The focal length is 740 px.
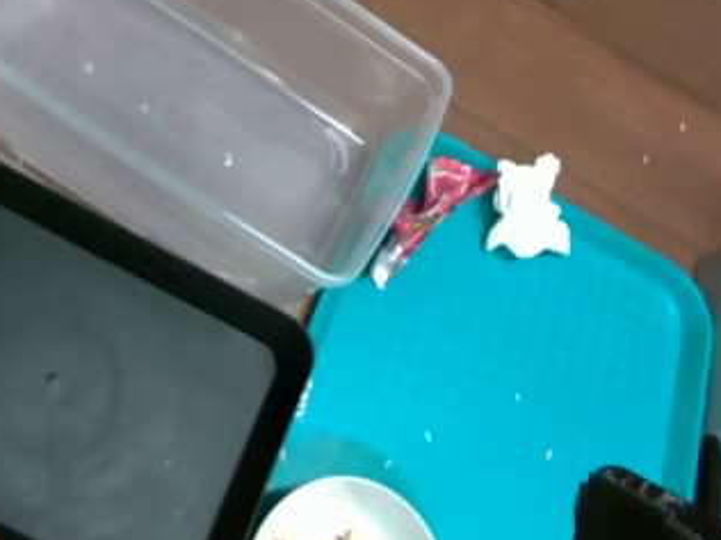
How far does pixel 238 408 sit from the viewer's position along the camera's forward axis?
0.46 meters

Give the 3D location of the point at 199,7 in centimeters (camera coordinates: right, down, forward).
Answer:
(-11.8, -19.4, 52.7)

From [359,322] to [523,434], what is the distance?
14.0 centimetres

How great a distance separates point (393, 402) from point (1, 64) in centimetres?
32.4

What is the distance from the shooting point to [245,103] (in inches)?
21.02

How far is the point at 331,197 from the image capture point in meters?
0.54

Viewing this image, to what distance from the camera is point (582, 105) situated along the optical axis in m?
0.70

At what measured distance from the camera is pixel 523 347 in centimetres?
57.4

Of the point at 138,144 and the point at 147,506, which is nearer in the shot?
the point at 147,506

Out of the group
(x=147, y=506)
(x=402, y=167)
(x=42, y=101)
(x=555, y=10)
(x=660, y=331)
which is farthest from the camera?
(x=555, y=10)

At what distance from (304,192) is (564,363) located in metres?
0.23

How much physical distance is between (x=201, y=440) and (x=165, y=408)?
0.096 ft

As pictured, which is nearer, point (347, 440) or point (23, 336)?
point (23, 336)

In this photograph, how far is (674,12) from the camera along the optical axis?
68.9cm

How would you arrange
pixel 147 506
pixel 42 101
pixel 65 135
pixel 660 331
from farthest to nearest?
1. pixel 660 331
2. pixel 147 506
3. pixel 65 135
4. pixel 42 101

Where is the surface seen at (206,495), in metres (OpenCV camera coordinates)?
(-0.092, 0.134, 0.435)

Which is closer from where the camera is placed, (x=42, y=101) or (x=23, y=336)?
(x=42, y=101)

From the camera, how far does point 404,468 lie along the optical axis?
1.639 feet

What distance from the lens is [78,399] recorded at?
418 millimetres

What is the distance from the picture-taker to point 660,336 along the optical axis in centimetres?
63.7

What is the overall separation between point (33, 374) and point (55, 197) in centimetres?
10.9

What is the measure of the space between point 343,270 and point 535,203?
22.2 centimetres

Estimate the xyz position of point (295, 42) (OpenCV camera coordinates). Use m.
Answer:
(-0.046, -0.161, 0.517)
